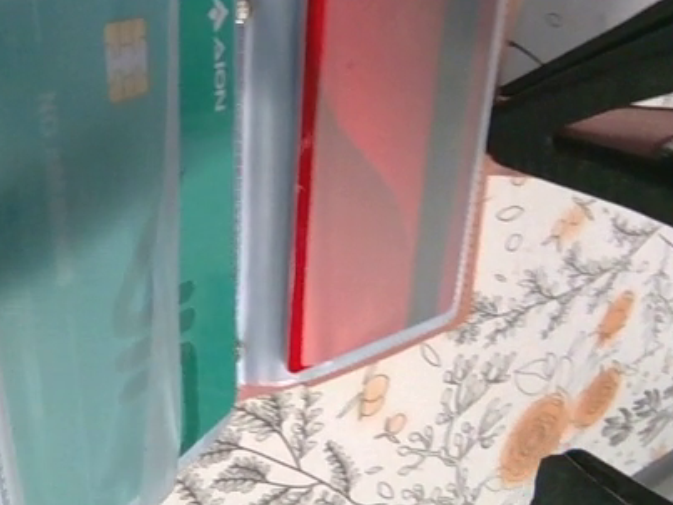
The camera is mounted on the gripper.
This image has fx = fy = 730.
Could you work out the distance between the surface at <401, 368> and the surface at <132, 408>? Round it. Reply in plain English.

A straight line from the surface at <401, 368> to the surface at <132, 408> would be 4in long.

